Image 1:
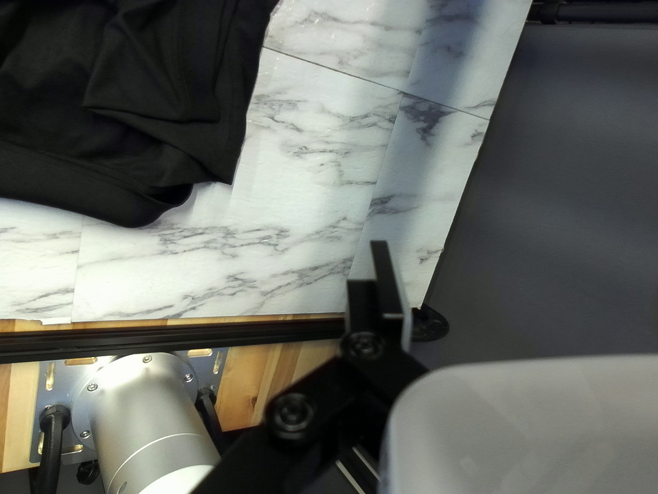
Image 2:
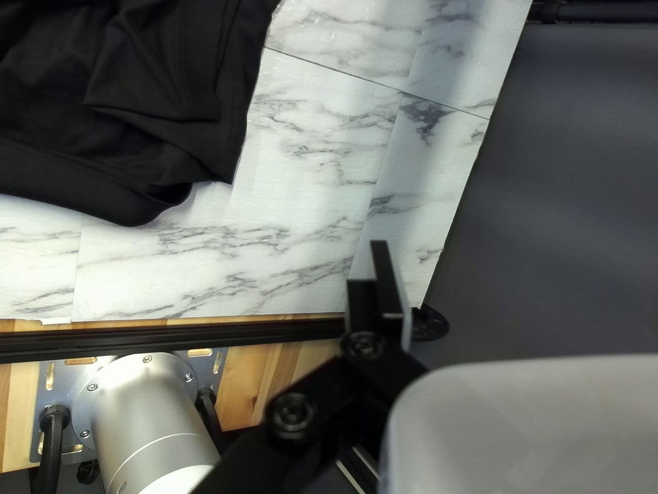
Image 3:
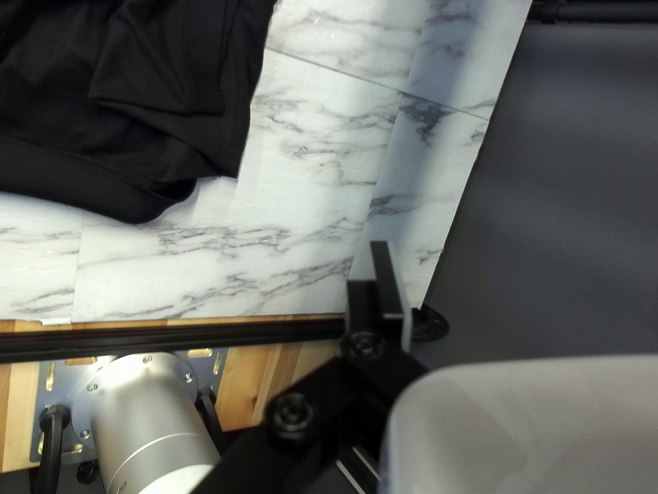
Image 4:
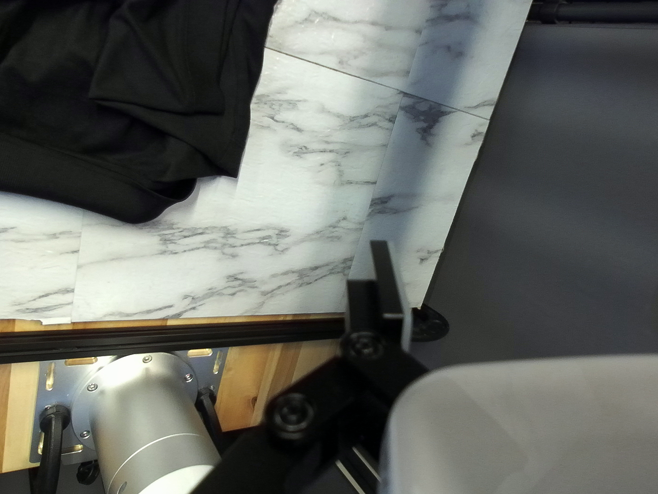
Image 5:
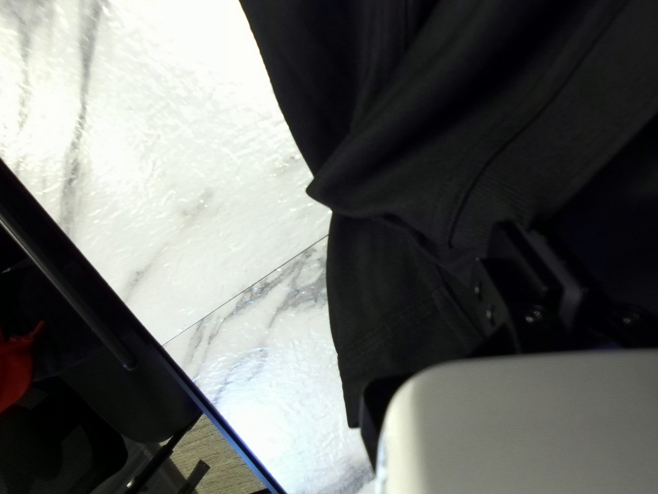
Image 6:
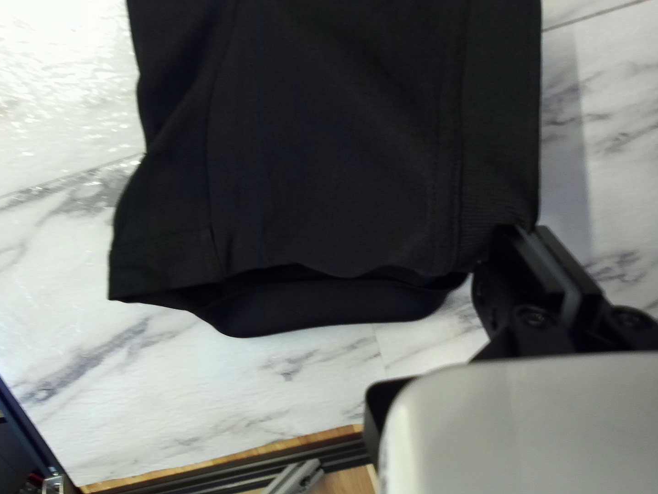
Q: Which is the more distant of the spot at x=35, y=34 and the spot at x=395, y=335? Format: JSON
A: {"value": "spot at x=395, y=335"}
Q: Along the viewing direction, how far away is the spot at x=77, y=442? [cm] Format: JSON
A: {"value_cm": 42.3}
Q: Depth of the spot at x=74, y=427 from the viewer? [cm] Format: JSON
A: {"value_cm": 41.7}
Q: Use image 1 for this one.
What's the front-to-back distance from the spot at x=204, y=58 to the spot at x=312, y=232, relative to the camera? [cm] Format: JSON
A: {"value_cm": 15.2}
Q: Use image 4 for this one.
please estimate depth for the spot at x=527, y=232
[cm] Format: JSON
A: {"value_cm": 61.1}
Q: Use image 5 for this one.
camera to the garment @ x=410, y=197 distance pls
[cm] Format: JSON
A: {"value_cm": 18.4}
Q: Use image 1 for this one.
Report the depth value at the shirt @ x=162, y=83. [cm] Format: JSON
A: {"value_cm": 37.4}
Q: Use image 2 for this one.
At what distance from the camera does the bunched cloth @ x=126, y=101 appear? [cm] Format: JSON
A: {"value_cm": 36.2}
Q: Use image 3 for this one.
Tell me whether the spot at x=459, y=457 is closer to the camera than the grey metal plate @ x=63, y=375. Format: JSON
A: {"value": true}
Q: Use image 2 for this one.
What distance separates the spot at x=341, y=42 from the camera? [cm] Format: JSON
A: {"value_cm": 47.6}
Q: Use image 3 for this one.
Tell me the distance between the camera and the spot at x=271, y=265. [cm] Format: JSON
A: {"value_cm": 53.4}
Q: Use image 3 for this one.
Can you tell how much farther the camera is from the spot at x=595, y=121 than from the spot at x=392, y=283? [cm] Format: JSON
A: {"value_cm": 42.8}
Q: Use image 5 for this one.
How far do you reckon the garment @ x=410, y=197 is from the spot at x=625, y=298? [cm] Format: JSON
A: {"value_cm": 9.4}
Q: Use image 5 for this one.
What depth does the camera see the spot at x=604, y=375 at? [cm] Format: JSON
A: {"value_cm": 7.4}
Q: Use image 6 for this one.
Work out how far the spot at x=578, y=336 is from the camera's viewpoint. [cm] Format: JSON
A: {"value_cm": 11.6}
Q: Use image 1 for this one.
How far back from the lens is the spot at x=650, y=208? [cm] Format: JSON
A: {"value_cm": 49.9}
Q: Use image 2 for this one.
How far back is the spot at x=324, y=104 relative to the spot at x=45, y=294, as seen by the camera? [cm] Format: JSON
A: {"value_cm": 7.7}
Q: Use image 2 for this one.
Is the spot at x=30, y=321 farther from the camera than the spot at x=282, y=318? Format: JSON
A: {"value": false}
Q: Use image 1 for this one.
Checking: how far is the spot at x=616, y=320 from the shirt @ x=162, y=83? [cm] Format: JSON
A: {"value_cm": 50.7}
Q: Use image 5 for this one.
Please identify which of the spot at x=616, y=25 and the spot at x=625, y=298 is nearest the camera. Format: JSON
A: {"value": "spot at x=616, y=25"}
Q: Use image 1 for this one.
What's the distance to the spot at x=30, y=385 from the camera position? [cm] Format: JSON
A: {"value_cm": 44.2}
